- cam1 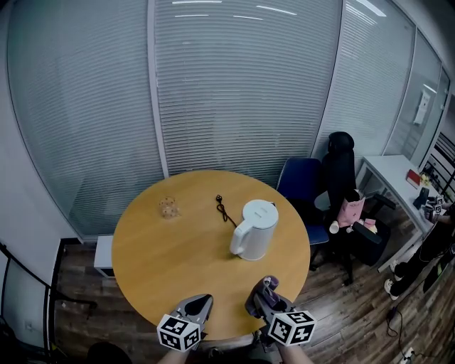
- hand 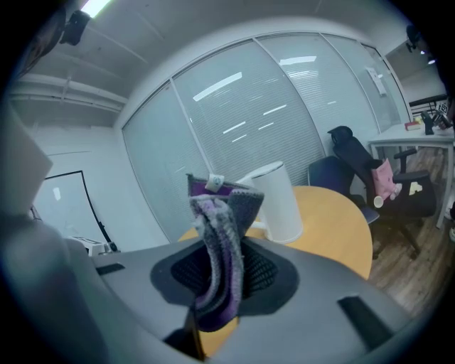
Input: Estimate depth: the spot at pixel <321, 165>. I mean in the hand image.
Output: 748 millimeters
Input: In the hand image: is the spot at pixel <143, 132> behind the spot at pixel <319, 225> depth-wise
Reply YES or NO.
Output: YES
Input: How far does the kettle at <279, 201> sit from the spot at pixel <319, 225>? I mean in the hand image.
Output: 206 millimeters
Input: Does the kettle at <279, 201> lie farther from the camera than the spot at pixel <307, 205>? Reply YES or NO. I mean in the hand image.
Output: NO
